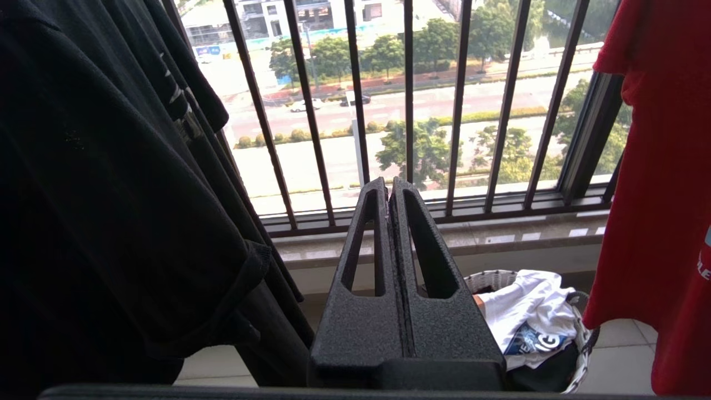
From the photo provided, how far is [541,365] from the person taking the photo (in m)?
0.824

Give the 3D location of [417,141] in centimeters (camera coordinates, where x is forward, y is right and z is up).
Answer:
(106.6, 18.2, 18.4)

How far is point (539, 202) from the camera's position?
1188mm

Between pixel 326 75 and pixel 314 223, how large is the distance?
510 mm

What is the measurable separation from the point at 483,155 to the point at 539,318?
48.6 centimetres

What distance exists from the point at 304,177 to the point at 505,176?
0.647 m

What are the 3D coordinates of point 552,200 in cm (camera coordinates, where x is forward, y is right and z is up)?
(118.5, 65.1, 1.1)

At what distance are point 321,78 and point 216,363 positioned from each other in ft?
3.448

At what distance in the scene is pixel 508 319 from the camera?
91.4cm

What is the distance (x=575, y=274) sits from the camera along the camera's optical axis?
4.218 ft

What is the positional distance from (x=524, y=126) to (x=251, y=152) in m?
0.810

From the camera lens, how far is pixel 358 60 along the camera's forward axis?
908mm

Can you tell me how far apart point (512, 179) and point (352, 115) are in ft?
1.874

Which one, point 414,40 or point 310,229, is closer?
point 414,40

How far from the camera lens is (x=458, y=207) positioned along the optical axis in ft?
3.967

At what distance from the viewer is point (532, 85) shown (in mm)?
959

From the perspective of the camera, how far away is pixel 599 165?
3.682 ft

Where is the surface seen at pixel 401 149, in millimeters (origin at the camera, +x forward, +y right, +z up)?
(1088, 137, 164)

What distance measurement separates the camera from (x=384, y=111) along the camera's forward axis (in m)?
1.005
